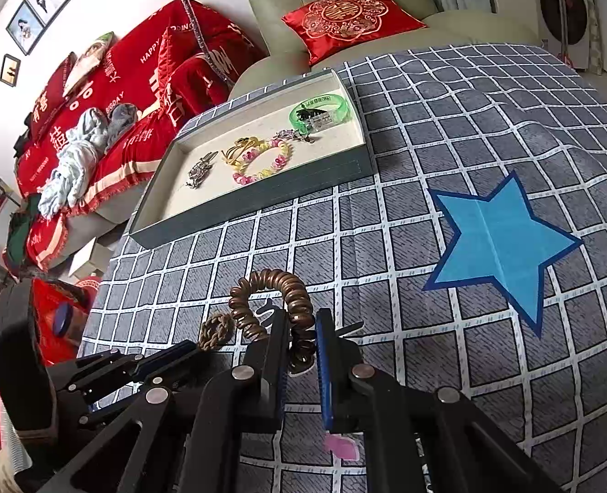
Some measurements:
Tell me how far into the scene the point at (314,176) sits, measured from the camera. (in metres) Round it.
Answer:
0.24 m
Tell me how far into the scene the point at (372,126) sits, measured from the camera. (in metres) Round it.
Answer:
0.29 m
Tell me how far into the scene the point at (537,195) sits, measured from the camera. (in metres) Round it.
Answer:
0.17 m
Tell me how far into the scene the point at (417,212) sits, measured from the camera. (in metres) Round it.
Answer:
0.21 m
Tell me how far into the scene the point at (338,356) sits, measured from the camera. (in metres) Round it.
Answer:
0.09 m
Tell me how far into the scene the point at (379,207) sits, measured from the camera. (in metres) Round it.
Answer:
0.22 m
